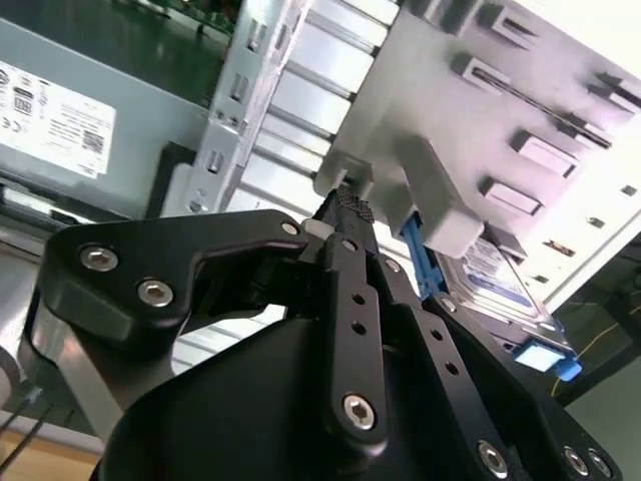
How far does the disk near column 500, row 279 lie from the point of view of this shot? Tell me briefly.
That's 30.8 centimetres.
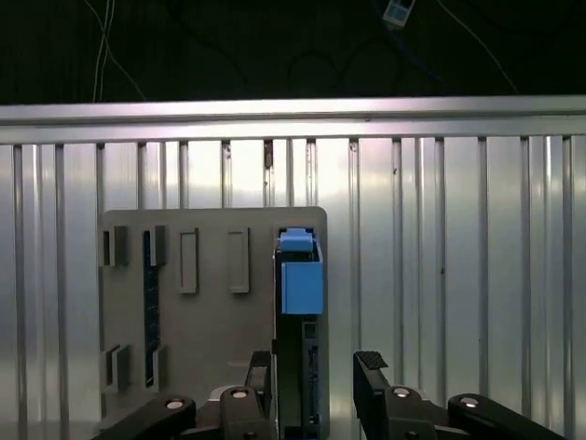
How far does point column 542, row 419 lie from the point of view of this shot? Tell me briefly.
That's 34.5 centimetres.
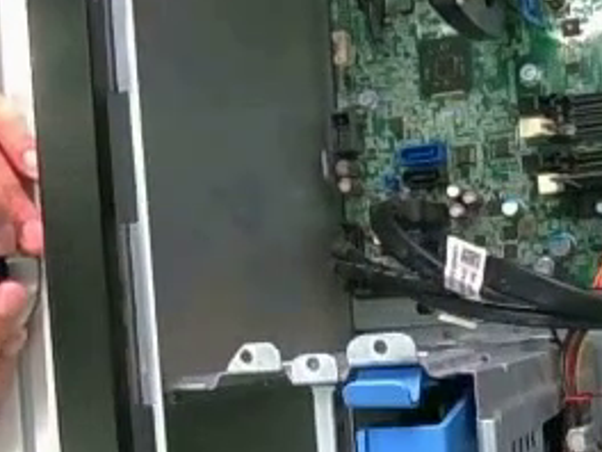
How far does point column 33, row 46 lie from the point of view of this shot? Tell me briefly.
That's 24.0 centimetres.
